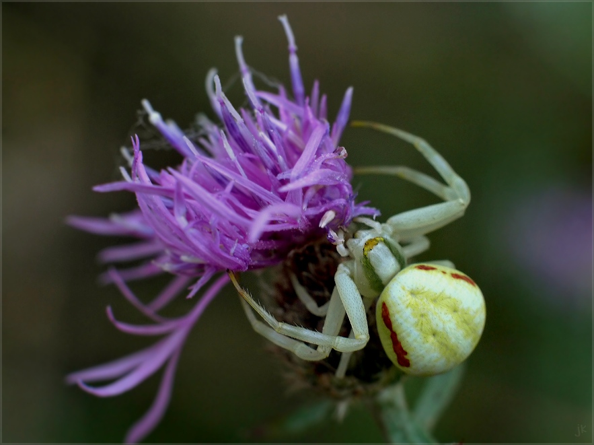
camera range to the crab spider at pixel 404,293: 2 in
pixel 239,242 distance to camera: 2 in
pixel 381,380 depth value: 2 in
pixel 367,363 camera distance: 2 in
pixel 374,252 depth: 2 in
